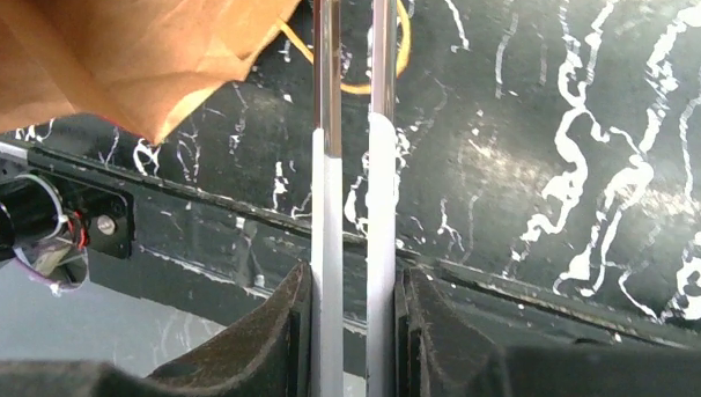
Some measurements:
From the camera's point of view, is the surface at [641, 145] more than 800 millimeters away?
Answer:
nope
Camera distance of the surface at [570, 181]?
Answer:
I'd estimate 334 millimeters.
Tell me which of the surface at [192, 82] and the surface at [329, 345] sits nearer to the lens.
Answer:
The surface at [329, 345] is nearer.
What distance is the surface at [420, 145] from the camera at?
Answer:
About 367 millimeters from the camera.
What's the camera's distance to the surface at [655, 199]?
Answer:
Around 317 millimeters.
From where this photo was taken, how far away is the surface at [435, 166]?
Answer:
Somewhere near 367 millimeters.
